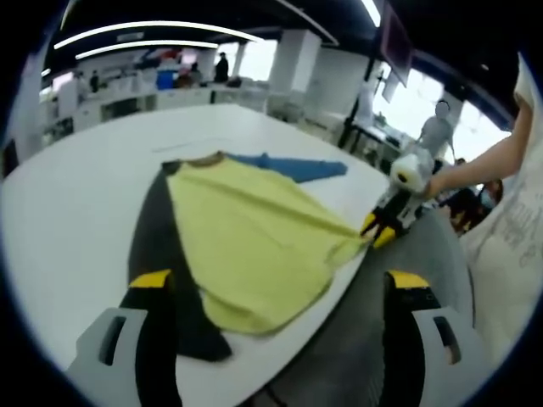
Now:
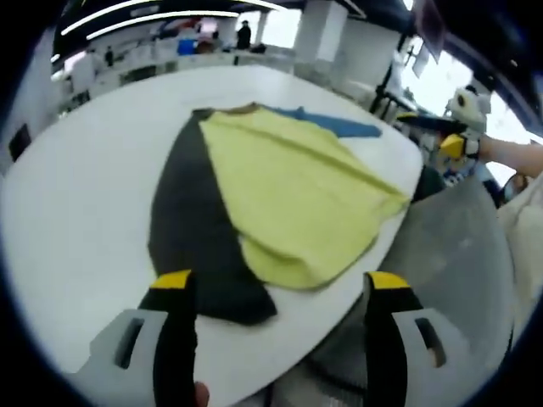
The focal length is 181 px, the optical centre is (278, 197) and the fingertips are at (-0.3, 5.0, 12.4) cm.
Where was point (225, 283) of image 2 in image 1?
[187, 328]
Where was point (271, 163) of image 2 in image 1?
[229, 219]
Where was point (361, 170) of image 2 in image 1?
[318, 217]
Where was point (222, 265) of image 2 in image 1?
[185, 314]
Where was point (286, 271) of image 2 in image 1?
[239, 319]
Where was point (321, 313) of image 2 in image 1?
[272, 353]
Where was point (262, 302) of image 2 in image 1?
[219, 343]
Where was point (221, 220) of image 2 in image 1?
[184, 276]
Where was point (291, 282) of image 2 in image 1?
[244, 328]
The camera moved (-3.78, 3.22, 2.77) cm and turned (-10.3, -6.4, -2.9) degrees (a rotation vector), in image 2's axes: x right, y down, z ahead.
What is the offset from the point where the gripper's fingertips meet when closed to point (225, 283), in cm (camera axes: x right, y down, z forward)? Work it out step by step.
Same point in image 1: (187, 328)
Lens distortion: too large to triangulate
Depth by eye ≈ 14.0 cm
Right of the camera ≈ -4.7 cm
Down from the camera ≈ 7.5 cm
From the fingertips = (right, down, depth) − fingertips = (-4.7, 7.5, 14.0) − (-0.3, 5.0, 12.4) = (-4.4, 2.5, 1.6) cm
Between the fingers? no
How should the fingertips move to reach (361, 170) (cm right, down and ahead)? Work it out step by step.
Same point in image 1: (318, 217)
Lens distortion: too large to triangulate
Depth by eye ≈ 30.7 cm
Right of the camera ≈ 15.5 cm
Down from the camera ≈ -4.9 cm
From the fingertips = (right, down, depth) − fingertips = (15.5, -4.9, 30.7) − (-0.3, 5.0, 12.4) = (15.8, -9.9, 18.3) cm
Between the fingers? no
